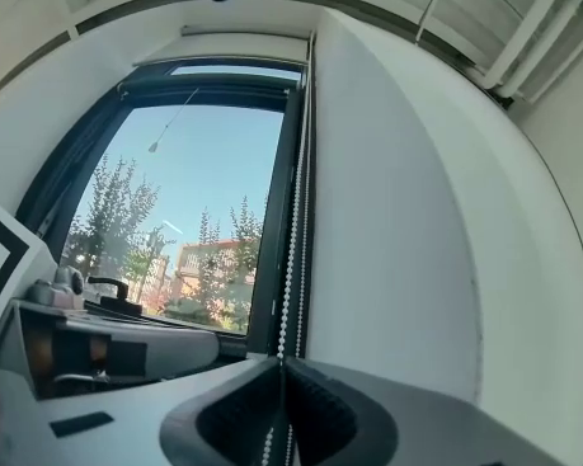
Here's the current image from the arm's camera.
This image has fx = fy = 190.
Q: Tell me which of the surface at x=139, y=346 and the surface at x=276, y=212 sits nearer to the lens.
A: the surface at x=139, y=346
Q: how far away is the surface at x=135, y=307 from the camera in this shot
A rough figure will do.
A: ~0.33 metres
Q: Depth estimate for the surface at x=120, y=352, please. A rough figure will do.
A: ~0.07 metres
Q: Estimate the camera's range to the surface at x=170, y=359. A rough figure will do.
A: ~0.09 metres
Q: In this picture, how far from the camera is the surface at x=114, y=290? A rough figure will do.
A: ~0.33 metres
Q: Need depth of the surface at x=283, y=213 from the camera. A rough figure will do.
A: ~0.36 metres
Q: Estimate the true distance between the surface at x=135, y=307 and the surface at x=139, y=346. A rough figure will do.
A: ~0.37 metres
